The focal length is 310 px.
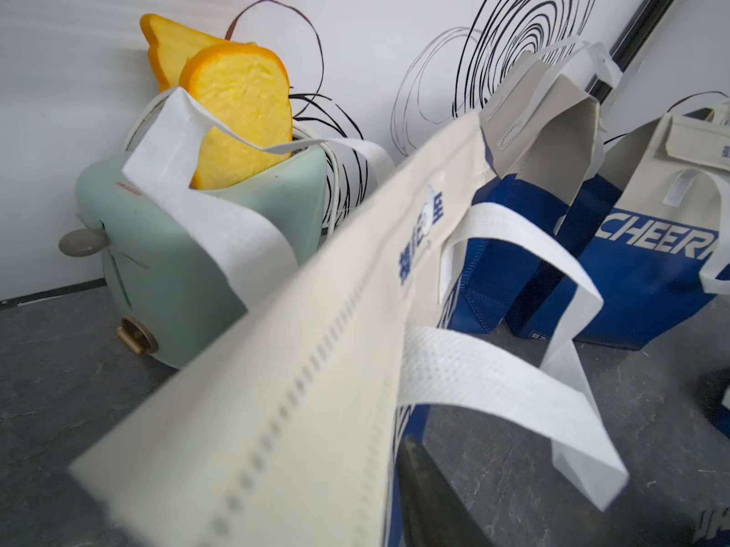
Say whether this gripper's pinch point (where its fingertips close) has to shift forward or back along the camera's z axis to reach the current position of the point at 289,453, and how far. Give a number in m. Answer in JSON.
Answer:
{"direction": "back", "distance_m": 0.047}

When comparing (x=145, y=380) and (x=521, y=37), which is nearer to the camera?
(x=145, y=380)

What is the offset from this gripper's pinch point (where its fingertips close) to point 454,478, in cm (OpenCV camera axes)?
(9.1, 12.9, 19.9)

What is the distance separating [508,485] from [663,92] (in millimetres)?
837

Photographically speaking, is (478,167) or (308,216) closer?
(478,167)

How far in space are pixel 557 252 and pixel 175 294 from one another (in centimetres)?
24.2

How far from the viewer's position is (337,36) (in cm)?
36.8

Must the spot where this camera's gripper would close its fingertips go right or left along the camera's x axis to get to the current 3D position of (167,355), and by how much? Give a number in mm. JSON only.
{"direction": "left", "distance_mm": 170}

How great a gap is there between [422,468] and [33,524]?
0.296 m

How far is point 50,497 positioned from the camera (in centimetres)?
20.4

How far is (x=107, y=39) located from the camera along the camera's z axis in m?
0.248

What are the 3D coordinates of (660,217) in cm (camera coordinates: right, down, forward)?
(30.2, -5.4, 34.2)

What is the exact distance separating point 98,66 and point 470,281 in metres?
0.428

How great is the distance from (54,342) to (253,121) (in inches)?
11.04

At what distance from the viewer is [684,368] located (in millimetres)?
489

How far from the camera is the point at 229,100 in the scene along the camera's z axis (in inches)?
8.36

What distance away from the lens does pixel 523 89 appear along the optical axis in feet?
1.091

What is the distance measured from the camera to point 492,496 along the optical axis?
292 mm

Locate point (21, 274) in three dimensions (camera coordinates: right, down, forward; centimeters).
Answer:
(-37.2, 0.1, 30.0)

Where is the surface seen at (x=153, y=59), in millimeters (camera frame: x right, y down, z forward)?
(-165, -155, 226)

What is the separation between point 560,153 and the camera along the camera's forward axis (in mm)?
277

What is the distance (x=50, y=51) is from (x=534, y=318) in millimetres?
557

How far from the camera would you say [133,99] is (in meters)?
0.281

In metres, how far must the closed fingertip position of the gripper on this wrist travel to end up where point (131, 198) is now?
0.206

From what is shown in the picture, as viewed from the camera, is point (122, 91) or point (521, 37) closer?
point (122, 91)

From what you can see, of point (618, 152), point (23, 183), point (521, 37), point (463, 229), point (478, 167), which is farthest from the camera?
point (521, 37)

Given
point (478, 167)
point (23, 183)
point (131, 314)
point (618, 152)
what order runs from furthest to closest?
point (618, 152)
point (23, 183)
point (131, 314)
point (478, 167)
